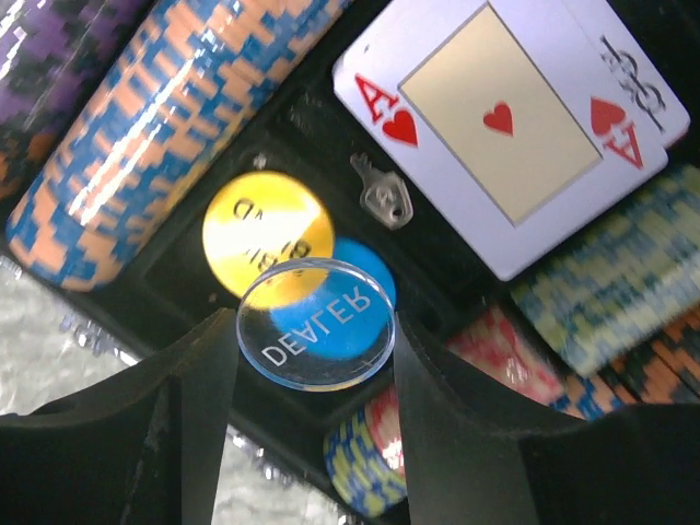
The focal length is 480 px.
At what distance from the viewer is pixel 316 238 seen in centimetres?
17.2

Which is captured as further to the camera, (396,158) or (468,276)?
(468,276)

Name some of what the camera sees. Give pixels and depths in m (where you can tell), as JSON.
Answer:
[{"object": "blue disc", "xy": [366, 268]}, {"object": "yellow disc", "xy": [266, 228], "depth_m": 0.171}, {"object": "card deck", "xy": [506, 126], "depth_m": 0.146}, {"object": "clear round DEALER disc", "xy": [315, 325]}]

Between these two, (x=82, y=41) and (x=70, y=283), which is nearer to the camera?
(x=82, y=41)

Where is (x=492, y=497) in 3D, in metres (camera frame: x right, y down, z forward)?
(0.017, 0.028, 0.057)

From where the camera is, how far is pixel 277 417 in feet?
0.62

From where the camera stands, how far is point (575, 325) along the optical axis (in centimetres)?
15.4

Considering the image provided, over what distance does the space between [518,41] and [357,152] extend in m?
0.06

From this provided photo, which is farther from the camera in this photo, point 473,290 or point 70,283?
point 473,290

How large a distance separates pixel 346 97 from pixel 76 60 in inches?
3.08

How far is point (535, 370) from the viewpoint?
0.524 ft

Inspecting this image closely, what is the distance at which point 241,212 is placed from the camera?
0.17 metres

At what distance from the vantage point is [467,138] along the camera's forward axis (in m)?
0.15

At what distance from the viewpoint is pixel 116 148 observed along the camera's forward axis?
0.13 meters

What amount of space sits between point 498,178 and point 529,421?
0.327 feet

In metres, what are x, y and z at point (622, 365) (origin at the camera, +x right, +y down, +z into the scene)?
(0.096, 0.036, 0.169)

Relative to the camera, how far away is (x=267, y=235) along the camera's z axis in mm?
172
